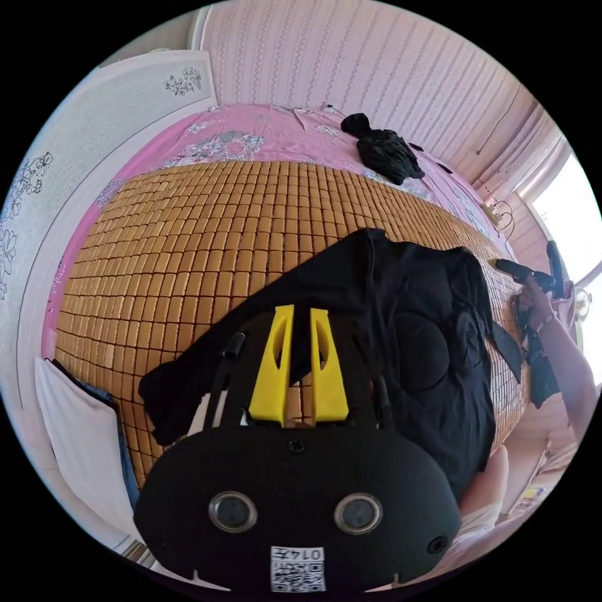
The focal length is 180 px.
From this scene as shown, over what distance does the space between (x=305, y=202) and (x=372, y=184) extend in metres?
0.252

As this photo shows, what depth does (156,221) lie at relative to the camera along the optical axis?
0.262 m

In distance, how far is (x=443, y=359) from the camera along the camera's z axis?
0.231m

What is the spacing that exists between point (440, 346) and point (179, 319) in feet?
1.339

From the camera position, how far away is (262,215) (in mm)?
296

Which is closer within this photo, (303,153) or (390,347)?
(390,347)

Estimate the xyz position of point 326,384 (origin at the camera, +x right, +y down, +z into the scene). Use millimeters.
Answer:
(10, 33, 72)

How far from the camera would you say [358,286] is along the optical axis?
9.90 inches

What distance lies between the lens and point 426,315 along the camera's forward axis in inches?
10.42

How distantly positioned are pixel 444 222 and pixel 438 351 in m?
0.469

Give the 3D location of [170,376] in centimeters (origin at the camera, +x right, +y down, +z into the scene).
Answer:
(-16.5, 8.6, 17.4)

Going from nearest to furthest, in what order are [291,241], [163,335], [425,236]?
[163,335], [291,241], [425,236]

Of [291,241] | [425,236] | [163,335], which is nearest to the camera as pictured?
[163,335]

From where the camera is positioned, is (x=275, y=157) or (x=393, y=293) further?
(x=275, y=157)

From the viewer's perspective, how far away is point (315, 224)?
306mm

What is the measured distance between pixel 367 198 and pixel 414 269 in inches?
8.59

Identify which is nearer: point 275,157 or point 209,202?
point 209,202

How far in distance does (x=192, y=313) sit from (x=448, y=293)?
46.5cm

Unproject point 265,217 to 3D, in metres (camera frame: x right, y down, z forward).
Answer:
(-0.069, -0.166, 0.296)

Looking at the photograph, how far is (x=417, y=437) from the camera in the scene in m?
0.191

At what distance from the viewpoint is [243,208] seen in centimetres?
29.7

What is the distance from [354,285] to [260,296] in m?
0.136

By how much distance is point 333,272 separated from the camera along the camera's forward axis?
26.0 cm
